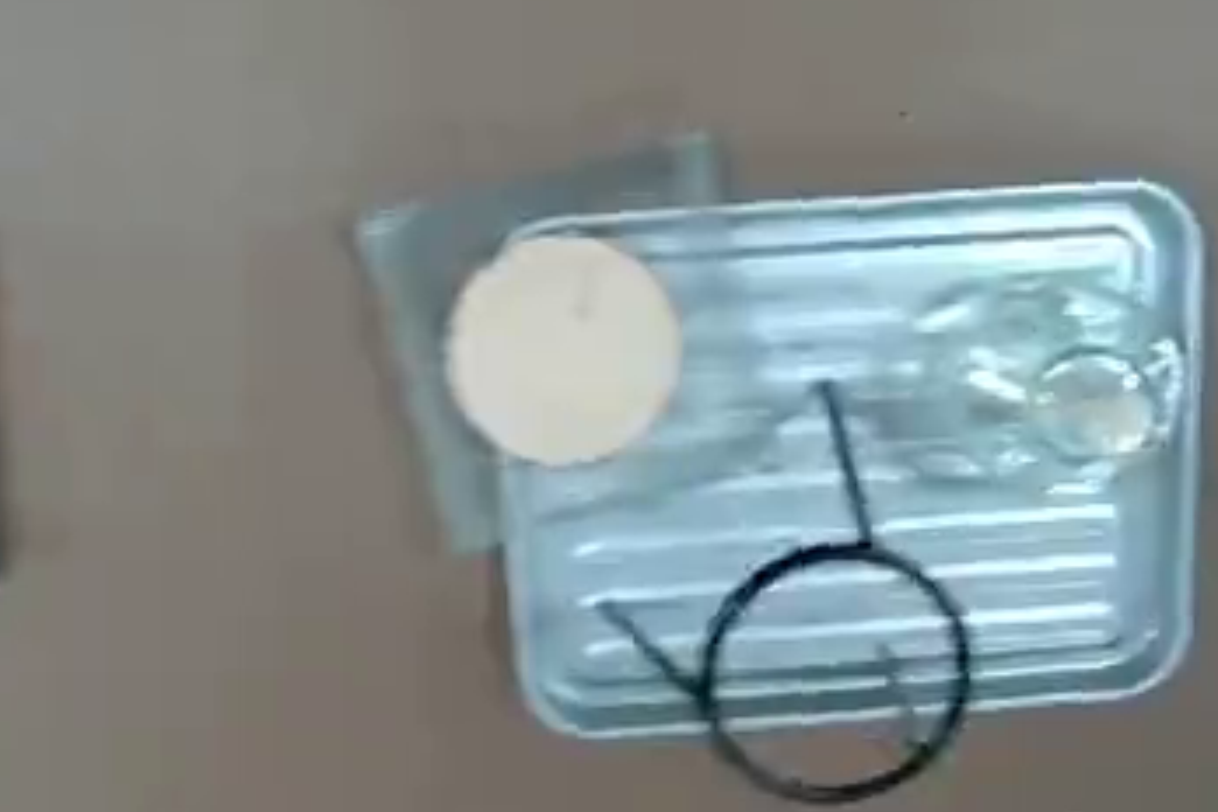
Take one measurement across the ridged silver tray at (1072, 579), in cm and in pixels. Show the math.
Actual span ≈ 25.7 cm
Edges: (504, 482), (1195, 440)
Span in pixels = √((1195 − 504)² + (482 − 440)²) = 692 px
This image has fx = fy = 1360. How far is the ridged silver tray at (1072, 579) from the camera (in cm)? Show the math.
Distance = focal length × actual span / span in pixels = 1360 × 25.7 / 692 = 50.5 cm
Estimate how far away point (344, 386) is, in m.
0.501
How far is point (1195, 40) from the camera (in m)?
0.482
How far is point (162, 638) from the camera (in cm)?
52.0
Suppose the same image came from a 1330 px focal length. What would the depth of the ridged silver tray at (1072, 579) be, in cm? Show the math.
Distance = focal length × actual span / span in pixels = 1330 × 25.7 / 692 = 49.4 cm
